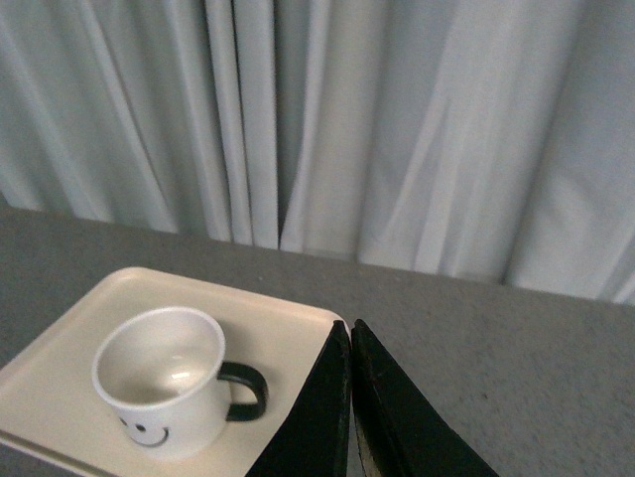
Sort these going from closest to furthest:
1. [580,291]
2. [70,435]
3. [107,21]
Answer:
[70,435]
[107,21]
[580,291]

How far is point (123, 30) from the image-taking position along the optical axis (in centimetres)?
45.2

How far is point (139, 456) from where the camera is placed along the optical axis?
32.0cm

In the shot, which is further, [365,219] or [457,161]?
[365,219]

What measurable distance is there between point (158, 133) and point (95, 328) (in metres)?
0.261

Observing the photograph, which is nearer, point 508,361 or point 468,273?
point 508,361

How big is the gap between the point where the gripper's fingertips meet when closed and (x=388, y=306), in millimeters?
387

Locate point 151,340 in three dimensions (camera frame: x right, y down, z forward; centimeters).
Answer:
(-14.4, 8.4, 34.0)

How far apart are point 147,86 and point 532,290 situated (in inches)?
21.63

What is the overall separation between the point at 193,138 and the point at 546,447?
0.489 m

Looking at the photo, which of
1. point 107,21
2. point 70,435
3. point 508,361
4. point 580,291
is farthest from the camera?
point 580,291

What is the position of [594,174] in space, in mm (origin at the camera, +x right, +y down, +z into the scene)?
(269, -67, 380)

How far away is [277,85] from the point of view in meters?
0.447

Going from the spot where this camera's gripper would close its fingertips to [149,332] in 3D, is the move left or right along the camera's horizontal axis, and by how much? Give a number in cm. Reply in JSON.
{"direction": "left", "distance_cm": 15.2}

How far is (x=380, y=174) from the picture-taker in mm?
453

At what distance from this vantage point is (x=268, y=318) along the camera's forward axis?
1.502ft

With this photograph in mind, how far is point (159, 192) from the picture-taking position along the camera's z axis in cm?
57.2

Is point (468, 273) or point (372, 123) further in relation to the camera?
point (468, 273)

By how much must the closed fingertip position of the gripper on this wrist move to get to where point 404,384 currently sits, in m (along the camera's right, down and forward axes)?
(0.009, 0.004, -0.026)

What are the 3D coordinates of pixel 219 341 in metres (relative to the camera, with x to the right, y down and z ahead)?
(-0.076, 0.076, 0.307)

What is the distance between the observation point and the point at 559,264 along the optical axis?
1.506ft

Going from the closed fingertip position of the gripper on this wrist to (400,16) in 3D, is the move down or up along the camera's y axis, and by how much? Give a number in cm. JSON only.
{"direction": "up", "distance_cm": 22.7}

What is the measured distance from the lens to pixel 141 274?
1.715ft

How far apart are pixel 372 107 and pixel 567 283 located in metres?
0.315

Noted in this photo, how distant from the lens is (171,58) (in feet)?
1.480

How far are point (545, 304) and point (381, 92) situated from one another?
319mm

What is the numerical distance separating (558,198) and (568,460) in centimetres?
24.9
